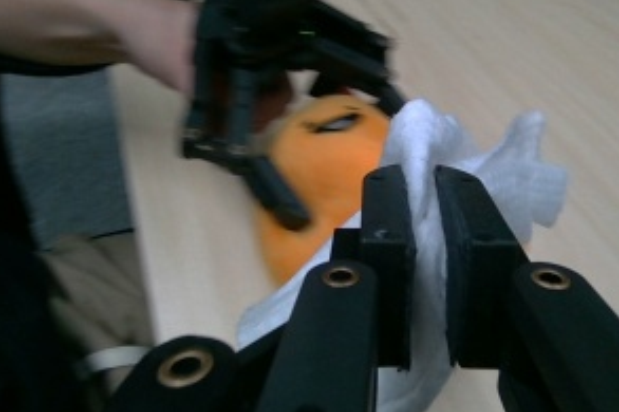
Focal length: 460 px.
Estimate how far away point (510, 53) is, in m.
0.457
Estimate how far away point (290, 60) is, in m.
0.249
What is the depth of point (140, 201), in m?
0.310
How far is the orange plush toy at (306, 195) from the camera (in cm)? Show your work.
Physical span ≈ 10.4 cm
Opposite edges: (274, 277), (347, 95)
Span in pixels = √((347 - 274)² + (277 - 95)²) = 196 px
Depth = focal length × physical span / span in pixels = 460 × 10.4 / 196 = 24.4 cm
